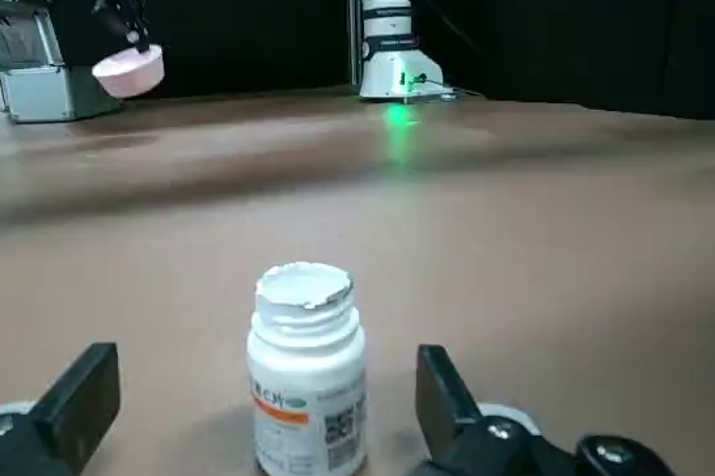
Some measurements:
**my fingertips and the small white bottle: how far apart in m?**
0.030 m

